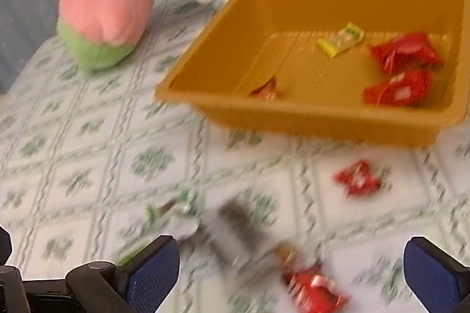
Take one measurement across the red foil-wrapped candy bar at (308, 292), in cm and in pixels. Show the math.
Physical size ≈ 2.8 cm
Edges: (294, 304), (327, 277)
Apparent size = √((327 - 294)² + (304 - 277)²) = 43 px
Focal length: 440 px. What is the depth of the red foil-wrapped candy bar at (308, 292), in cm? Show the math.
Depth = focal length · physical size / apparent size = 440 · 2.8 / 43 = 28.7 cm
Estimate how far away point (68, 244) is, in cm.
38.3
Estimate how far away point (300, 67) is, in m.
0.471
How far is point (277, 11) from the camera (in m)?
0.511
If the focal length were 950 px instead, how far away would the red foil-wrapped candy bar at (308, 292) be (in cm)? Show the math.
Depth = focal length · physical size / apparent size = 950 · 2.8 / 43 = 61.9 cm
